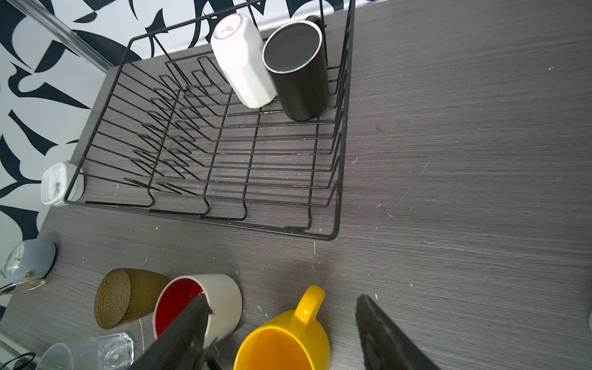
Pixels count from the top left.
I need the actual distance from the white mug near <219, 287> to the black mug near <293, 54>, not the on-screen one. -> 29.9 centimeters
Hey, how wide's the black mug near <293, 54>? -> 7.7 centimeters
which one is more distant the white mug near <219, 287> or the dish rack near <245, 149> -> The dish rack
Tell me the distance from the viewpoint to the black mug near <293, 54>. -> 26.1 centimeters
